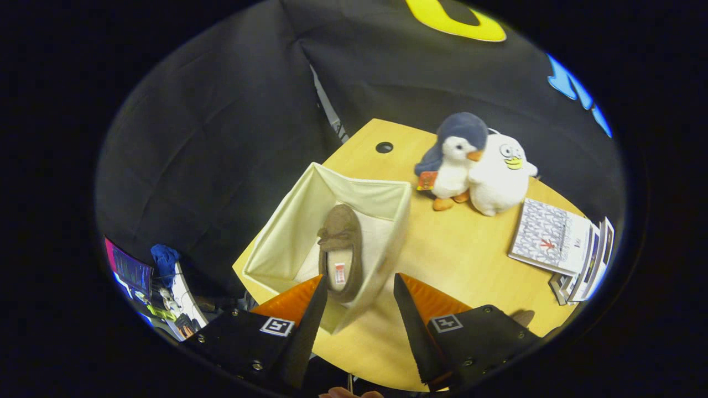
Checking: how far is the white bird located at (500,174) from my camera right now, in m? 0.265 m
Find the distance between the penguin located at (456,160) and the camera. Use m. 0.284 m
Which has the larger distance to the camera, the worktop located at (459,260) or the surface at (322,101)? the surface at (322,101)
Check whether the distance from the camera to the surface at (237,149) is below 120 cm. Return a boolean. true
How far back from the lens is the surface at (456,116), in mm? 245 mm
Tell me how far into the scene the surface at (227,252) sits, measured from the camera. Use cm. 77.4 cm
